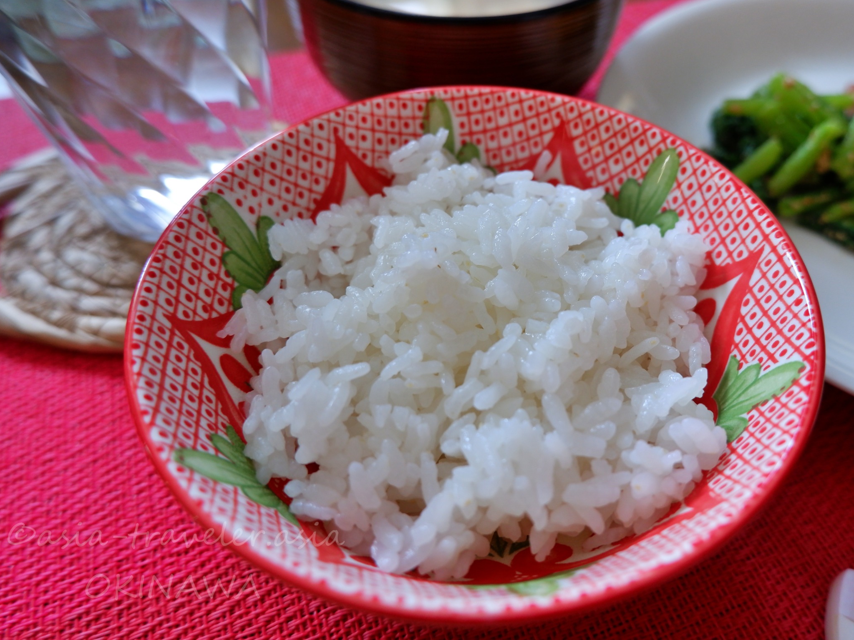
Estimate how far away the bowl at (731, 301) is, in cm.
15.0
